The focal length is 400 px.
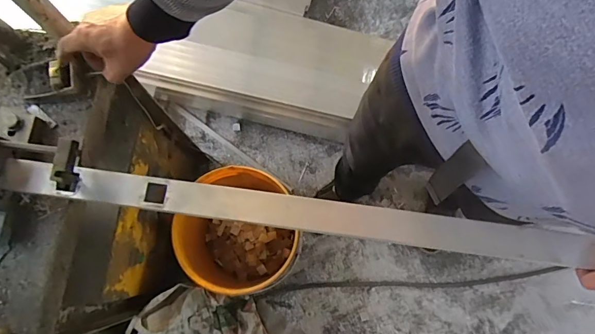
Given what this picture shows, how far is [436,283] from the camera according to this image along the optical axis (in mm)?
1204

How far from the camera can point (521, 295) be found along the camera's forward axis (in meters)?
1.196

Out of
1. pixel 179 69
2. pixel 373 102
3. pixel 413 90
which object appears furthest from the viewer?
pixel 179 69

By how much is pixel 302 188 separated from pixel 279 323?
418mm

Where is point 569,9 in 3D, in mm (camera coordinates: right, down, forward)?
(131, -76, 190)

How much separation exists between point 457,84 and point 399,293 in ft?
3.228

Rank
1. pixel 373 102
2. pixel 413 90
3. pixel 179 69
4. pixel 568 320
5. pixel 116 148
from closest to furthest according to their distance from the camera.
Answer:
1. pixel 413 90
2. pixel 373 102
3. pixel 116 148
4. pixel 179 69
5. pixel 568 320

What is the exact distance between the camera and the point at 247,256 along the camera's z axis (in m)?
1.148

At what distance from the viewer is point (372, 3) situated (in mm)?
1423

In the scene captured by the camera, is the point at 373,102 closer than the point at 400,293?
Yes

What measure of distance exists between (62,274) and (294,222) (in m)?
0.339

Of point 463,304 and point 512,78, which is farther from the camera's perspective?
point 463,304

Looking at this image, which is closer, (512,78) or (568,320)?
(512,78)

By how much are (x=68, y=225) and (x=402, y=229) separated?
0.454 metres

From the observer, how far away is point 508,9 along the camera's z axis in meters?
0.221

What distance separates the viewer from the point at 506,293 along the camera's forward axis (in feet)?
3.934

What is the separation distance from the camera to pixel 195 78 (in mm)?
1068

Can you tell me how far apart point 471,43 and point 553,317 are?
119.1 cm

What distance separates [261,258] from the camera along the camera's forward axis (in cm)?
114.9

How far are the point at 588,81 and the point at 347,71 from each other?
1.019m

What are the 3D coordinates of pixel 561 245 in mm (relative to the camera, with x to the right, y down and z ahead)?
(325, 96, 481)

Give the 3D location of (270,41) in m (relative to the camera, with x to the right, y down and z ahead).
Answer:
(-0.079, -0.373, 1.189)

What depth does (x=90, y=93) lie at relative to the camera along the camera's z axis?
0.592m
